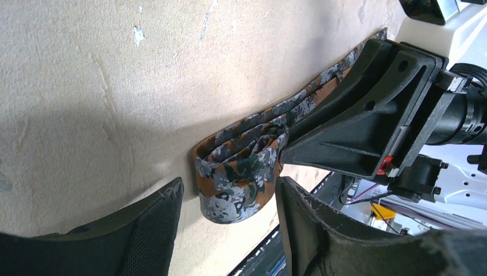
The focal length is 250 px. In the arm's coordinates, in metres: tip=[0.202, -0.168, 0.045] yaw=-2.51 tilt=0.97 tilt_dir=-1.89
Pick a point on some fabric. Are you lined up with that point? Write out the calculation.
Fabric: pixel (237, 165)
Spot straight below the gripper: (232, 181)
Offset right in the image ~ 0.005 m
Offset up in the image ~ 0.009 m
Image right, in the arm's axes = (cos(yaw), sin(yaw)) = (cos(-2.51), sin(-2.51)) = (-0.807, -0.590)
Image up, in the arm's axes = (-sin(yaw), cos(yaw)) = (0.590, -0.807)
Move = offset right * image right + offset up * image up = 0.005 * (-0.807, -0.590) + 0.009 * (0.590, -0.807) = (0.001, -0.010) m
New position = tip + move = (0.202, -0.168) + (0.001, -0.010) = (0.203, -0.178) m
Length of the move = sqrt(0.001**2 + (-0.010)**2) = 0.010 m
Lined up (within 0.02 m)? 0.010 < 0.02, so yes
